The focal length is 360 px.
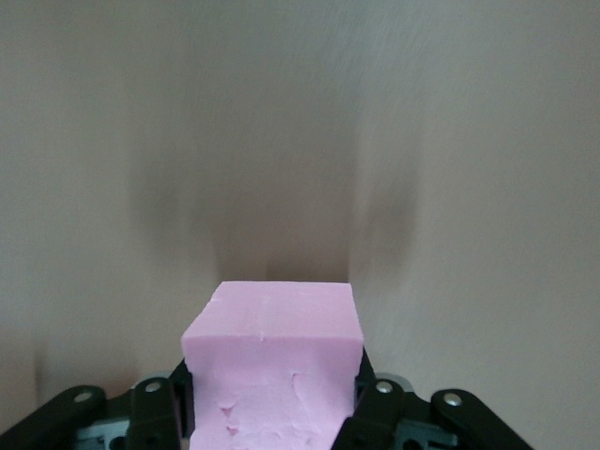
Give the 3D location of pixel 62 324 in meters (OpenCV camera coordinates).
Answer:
(-0.136, 0.054, 0.203)

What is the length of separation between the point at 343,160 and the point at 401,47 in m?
0.059

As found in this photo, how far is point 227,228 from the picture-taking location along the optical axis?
188 millimetres

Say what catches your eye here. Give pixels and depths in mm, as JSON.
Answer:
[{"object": "pink cube", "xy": [272, 361], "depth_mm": 118}]

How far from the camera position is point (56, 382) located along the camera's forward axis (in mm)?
209

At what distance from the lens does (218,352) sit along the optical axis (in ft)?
0.388

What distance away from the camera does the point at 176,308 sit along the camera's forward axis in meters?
0.197

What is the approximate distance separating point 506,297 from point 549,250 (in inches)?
1.21

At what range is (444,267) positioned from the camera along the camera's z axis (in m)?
0.183

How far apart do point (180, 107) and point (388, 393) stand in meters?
0.159

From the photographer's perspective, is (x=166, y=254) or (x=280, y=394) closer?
(x=280, y=394)

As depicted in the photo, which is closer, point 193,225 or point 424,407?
point 424,407

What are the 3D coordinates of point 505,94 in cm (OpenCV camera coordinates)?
(9.6, -6.4, 17.0)

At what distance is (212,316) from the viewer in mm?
131

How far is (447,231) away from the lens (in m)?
0.180

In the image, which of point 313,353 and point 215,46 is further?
point 215,46

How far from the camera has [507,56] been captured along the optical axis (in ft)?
0.549
